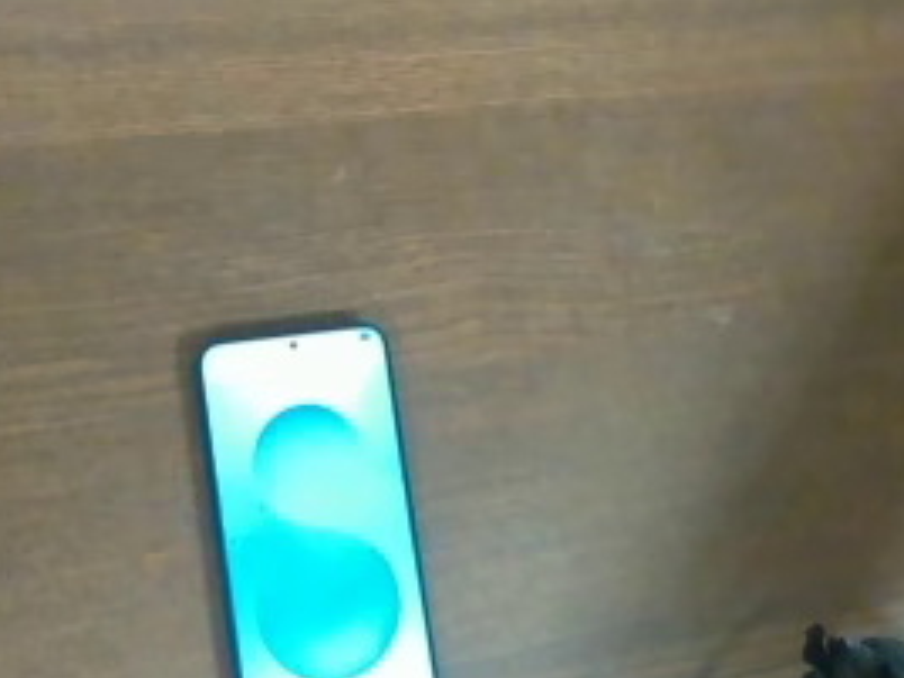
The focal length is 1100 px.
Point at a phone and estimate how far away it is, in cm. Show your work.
Location: (325, 598)
Edge pixels: (223, 559), (417, 533)
Size in the image = sqrt((417 - 223)^2 + (559 - 533)^2) = 196 px
Actual size ≈ 7.5 cm
Distance = focal length * actual size / size in the image = 1100 * 7.5 / 196 = 42.1 cm
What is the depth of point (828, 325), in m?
0.500
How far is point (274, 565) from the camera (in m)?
0.405
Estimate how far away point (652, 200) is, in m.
0.486
